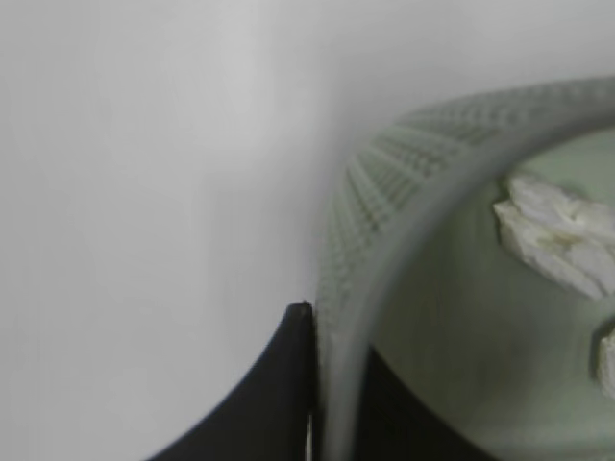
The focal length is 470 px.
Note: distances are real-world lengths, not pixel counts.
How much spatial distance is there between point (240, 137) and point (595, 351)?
176 millimetres

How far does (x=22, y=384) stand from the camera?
27.1 centimetres

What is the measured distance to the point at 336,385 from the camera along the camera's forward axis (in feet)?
0.28

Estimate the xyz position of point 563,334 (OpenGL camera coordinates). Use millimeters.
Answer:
(103, -48, -194)

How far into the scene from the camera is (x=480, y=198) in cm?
18.2

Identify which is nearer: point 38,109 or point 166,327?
point 38,109

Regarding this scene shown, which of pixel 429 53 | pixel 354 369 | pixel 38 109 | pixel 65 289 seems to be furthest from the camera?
pixel 65 289

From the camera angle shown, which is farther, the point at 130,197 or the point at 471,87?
the point at 130,197

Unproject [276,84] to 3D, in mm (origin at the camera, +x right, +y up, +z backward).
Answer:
(-15, 59, -209)

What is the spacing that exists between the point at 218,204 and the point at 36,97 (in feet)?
0.32

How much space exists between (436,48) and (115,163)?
15.6cm

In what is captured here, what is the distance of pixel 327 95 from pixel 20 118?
0.15 m

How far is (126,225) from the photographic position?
236mm

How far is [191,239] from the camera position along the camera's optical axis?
235 mm

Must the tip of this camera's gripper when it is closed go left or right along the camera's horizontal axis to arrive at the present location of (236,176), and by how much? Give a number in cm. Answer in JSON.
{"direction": "left", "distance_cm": 3.7}

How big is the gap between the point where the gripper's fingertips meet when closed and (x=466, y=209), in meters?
0.09

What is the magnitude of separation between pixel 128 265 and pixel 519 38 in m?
0.21

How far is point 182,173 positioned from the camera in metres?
0.23

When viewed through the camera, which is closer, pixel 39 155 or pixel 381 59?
pixel 381 59

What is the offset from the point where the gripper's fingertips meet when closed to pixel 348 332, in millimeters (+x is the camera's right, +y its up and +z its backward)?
(6, 8, 19)

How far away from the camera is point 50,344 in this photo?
262mm

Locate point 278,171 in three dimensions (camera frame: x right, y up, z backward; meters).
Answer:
(-0.015, 0.022, -0.220)

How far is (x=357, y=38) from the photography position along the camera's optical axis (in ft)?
0.66

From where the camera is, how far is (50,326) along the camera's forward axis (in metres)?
0.26

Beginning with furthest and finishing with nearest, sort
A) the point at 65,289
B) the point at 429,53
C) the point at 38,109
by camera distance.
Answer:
the point at 65,289 > the point at 38,109 > the point at 429,53

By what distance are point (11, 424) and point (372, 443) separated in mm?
298

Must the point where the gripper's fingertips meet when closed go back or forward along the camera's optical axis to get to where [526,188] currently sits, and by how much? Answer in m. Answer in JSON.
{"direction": "forward", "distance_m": 0.054}
